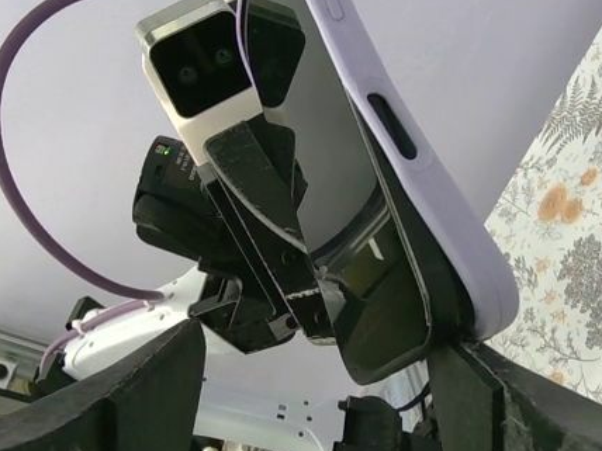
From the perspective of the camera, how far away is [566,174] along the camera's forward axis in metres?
0.62

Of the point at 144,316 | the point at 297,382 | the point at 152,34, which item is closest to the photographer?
the point at 152,34

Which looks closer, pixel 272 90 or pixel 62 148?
pixel 272 90

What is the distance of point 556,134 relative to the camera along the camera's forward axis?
26.39 inches

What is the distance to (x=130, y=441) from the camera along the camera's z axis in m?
0.09

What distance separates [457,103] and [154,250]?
47.9 cm

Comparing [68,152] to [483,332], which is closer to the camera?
[483,332]

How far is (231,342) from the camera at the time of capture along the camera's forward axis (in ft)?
1.28

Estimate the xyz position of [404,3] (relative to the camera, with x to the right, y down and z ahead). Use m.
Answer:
(0.130, -0.278, 0.704)

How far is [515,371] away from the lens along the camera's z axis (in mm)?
99

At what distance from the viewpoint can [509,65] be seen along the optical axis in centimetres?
73.1

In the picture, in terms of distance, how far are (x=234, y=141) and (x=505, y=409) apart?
17.6 centimetres

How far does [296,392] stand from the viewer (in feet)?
3.07

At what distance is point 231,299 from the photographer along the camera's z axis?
1.210ft

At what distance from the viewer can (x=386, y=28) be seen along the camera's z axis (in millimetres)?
715

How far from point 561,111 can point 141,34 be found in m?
0.59

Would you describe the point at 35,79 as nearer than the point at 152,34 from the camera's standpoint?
No

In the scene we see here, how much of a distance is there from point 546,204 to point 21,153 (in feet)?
2.23

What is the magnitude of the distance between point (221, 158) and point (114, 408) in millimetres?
160

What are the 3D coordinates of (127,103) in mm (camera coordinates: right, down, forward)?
(-227, -160, 739)

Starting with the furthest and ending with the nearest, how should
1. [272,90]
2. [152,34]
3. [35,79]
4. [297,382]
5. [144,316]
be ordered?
[297,382], [35,79], [144,316], [152,34], [272,90]

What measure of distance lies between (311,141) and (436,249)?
56 mm

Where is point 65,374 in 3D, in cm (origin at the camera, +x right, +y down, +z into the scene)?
(-20.6, 13.1, 47.9)
